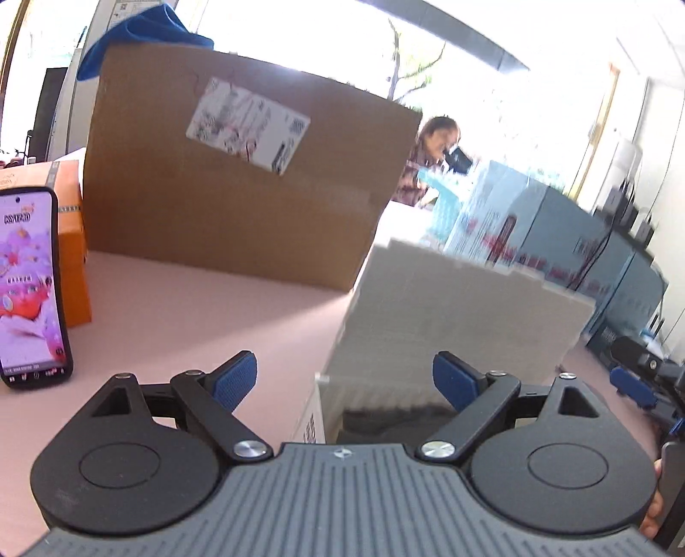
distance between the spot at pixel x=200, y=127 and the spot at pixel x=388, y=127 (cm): 23.4
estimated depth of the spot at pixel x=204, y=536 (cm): 3.5
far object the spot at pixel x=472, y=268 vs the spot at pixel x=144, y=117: spot at pixel x=144, y=117
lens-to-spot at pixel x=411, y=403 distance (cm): 20.4
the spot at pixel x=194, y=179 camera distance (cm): 35.5
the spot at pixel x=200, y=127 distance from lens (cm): 32.3
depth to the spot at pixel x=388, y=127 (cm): 37.7
